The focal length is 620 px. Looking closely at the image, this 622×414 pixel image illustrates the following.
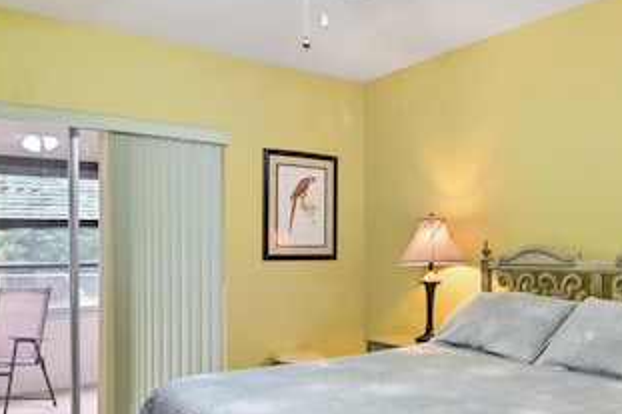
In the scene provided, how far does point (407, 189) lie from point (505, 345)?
178 centimetres

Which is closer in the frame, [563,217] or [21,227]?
[563,217]

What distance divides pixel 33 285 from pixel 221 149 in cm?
205

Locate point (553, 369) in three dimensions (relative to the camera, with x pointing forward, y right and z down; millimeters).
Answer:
(2604, 1072, 716)

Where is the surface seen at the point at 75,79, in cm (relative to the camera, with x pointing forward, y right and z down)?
(374, -136, -74)

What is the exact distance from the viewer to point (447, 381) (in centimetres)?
241

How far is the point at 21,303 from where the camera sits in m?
4.72

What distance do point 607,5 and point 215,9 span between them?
2096 millimetres

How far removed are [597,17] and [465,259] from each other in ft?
5.27

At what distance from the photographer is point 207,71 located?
13.8 feet

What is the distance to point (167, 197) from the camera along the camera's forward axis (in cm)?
402

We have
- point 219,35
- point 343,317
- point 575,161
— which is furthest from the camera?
point 343,317

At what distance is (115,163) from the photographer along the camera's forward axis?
3850mm

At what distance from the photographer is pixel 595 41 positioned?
3221 millimetres

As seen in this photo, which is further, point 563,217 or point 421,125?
point 421,125

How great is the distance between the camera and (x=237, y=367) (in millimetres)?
4234

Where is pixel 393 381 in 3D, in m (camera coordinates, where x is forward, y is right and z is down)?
(2.43, 0.34, 0.70)

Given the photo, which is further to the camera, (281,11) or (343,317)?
(343,317)

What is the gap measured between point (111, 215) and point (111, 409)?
46.5 inches

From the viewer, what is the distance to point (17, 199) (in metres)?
5.15

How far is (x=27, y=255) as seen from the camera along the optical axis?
5.10 meters

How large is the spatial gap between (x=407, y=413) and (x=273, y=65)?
3079 mm

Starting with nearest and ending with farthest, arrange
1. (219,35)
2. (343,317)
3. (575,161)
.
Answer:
(575,161) → (219,35) → (343,317)
